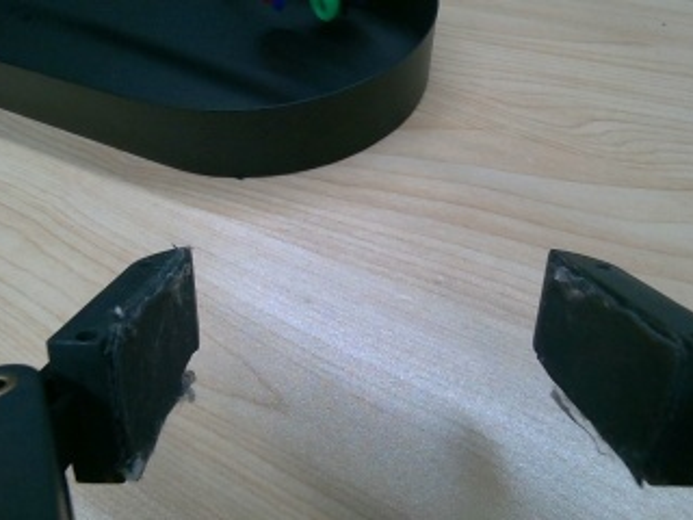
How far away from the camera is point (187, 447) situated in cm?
11.9

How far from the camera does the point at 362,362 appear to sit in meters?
0.133

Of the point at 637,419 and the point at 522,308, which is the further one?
the point at 522,308

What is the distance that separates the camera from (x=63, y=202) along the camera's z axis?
6.82 inches

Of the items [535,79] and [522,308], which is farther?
[535,79]

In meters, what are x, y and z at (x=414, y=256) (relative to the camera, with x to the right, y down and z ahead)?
(0.022, -0.001, 0.155)

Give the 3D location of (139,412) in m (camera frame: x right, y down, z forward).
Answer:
(-0.032, 0.023, 0.071)

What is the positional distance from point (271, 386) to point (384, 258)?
55 millimetres

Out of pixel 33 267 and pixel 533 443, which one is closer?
pixel 533 443

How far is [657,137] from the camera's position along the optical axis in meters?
0.188

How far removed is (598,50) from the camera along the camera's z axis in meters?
0.227

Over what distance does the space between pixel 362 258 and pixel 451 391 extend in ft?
0.166

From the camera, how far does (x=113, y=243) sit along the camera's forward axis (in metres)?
0.161

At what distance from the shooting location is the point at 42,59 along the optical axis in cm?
23.3

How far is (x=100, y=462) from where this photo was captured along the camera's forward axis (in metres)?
0.066

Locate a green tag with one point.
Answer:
[325,7]

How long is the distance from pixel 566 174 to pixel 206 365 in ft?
0.467

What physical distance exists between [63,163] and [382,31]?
0.528 feet

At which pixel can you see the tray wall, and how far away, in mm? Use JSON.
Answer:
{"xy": [195, 135], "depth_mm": 163}
